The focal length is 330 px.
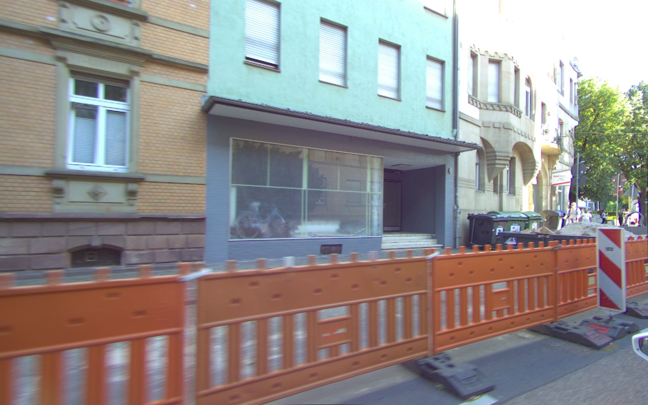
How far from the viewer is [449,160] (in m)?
12.7

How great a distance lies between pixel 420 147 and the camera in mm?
11826

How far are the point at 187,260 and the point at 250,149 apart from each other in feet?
10.2

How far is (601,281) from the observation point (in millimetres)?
4442

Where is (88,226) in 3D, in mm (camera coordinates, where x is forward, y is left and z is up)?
(6939, 4960, -426)

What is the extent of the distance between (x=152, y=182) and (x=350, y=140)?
568 cm

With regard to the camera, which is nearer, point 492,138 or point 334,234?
point 334,234

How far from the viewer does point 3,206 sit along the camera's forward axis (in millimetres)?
6344

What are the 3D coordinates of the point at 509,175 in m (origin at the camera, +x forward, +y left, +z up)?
(17.04, -9.36, 1.46)

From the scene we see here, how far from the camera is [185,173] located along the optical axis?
26.0 feet

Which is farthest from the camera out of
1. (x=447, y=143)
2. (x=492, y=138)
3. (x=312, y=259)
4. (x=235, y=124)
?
(x=492, y=138)

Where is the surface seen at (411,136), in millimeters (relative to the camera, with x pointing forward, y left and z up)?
(10422, -2666, 2053)

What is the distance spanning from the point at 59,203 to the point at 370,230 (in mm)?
8163

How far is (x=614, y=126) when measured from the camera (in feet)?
106

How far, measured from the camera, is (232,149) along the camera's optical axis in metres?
8.51

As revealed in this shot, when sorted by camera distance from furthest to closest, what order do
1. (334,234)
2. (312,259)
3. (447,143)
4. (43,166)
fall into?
(447,143)
(334,234)
(312,259)
(43,166)

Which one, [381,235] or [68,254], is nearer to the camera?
[68,254]

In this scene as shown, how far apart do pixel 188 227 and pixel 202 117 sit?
2611mm

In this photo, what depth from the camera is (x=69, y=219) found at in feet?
22.2

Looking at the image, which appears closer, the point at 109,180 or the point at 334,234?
the point at 109,180

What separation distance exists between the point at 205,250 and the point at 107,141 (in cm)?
320

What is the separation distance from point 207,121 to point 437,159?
822 centimetres

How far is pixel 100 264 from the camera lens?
23.4ft
